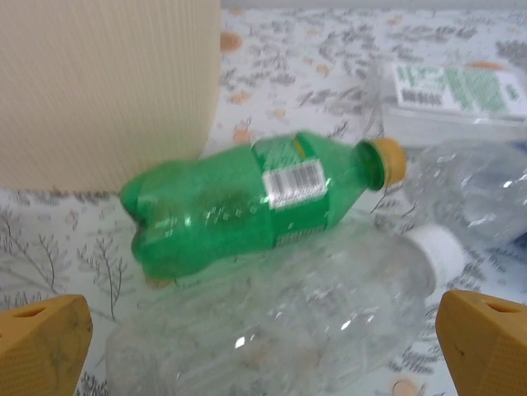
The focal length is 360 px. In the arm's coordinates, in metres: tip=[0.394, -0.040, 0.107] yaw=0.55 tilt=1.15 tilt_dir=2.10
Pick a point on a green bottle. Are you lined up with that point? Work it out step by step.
Green bottle: pixel (248, 199)
Where the gripper would land if it went straight down: (256, 388)
Error right in the image ≈ -0.005 m
Error up in the image ≈ 0.072 m
Image right, in the arm's axes = (cos(yaw), sin(yaw)) = (cos(0.55), sin(0.55)) = (0.853, 0.523)
Image up, in the arm's axes = (-sin(yaw), cos(yaw)) = (-0.523, 0.853)
Move = error right · image right + error up · image up = -0.005 · (0.853, 0.523) + 0.072 · (-0.523, 0.853) = (-0.042, 0.059) m
Goal = tip + move = (0.394, -0.040) + (-0.042, 0.059) = (0.352, 0.019) m
Distance to move = √((-0.042)² + 0.059²) = 0.072 m
Lined up (within 0.02 m)? 0.072 ≥ 0.02, so no
